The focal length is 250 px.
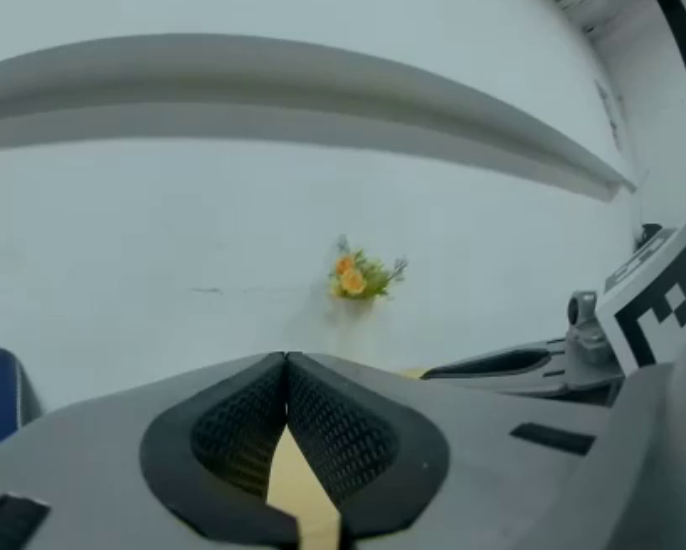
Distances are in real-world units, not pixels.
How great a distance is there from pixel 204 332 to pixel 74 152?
21.56 inches

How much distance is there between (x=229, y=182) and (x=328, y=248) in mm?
285

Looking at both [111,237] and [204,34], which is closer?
[204,34]

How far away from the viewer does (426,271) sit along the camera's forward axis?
0.745 metres

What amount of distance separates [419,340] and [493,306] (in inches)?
13.64

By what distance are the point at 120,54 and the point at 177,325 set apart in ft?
2.046

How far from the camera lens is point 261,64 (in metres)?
0.435

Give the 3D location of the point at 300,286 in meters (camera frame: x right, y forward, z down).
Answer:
(-0.099, 0.597, 0.029)

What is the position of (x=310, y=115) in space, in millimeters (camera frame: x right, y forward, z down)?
(-71, 577, -414)

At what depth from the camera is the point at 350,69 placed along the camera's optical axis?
0.499 metres

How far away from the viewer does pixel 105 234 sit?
1.319 ft

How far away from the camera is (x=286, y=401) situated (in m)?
0.109

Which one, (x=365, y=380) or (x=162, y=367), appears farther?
(x=162, y=367)

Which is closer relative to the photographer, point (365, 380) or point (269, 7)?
point (365, 380)

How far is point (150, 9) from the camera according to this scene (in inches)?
9.29

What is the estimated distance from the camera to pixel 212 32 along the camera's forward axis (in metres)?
0.306

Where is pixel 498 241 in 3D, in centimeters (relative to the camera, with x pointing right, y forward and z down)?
(56.5, 88.6, -10.4)

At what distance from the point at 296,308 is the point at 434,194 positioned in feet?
1.724

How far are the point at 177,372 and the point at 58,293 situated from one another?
34.3 cm

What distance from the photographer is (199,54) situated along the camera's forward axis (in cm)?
35.3

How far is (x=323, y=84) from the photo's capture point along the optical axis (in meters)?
0.554
